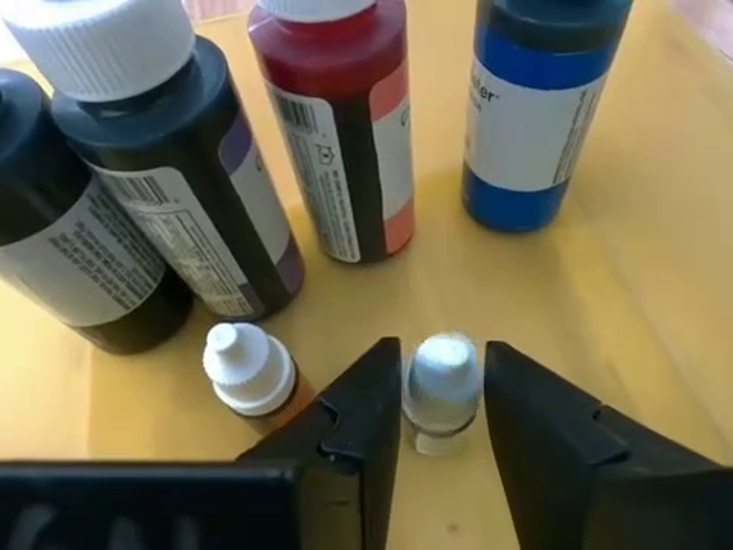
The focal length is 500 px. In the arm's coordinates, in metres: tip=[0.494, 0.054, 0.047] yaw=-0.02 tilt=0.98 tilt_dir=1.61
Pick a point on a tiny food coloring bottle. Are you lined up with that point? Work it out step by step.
Tiny food coloring bottle: at (443, 390)
Where the gripper would land, going straight down: (452, 366)
Offset right in the image ≈ -0.002 m
Offset up in the image ≈ -0.009 m
Image right, in the arm's axes = (cos(yaw), sin(yaw)) = (cos(-0.02), sin(-0.02)) = (1.000, -0.020)
Image up, in the arm's axes = (-sin(yaw), cos(yaw)) = (0.020, 1.000)
Move = offset right * image right + offset up * image up = -0.002 * (1.000, -0.020) + (-0.009) * (0.020, 1.000) = (-0.002, -0.009) m
New position = tip + move = (0.494, 0.054) + (-0.002, -0.009) = (0.492, 0.045) m
Length of the move = sqrt((-0.002)^2 + (-0.009)^2) = 0.009 m
Lined up (within 0.02 m)? 0.009 < 0.02, so yes
